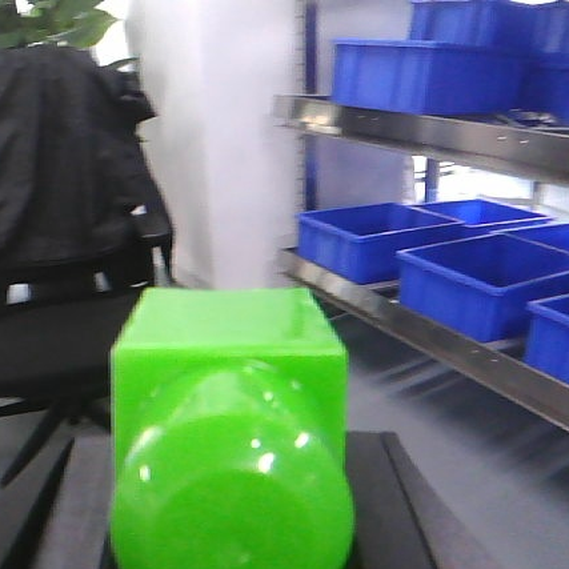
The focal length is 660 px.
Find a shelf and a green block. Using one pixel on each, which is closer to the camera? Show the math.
Shelf: at (444, 349), depth ≈ 173.9 cm
Green block: at (228, 387), depth ≈ 8.6 cm
Comparison: 8.6 < 173.9
Closer to the camera: green block
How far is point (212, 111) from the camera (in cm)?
223.2
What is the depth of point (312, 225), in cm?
220.8
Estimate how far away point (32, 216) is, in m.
1.891
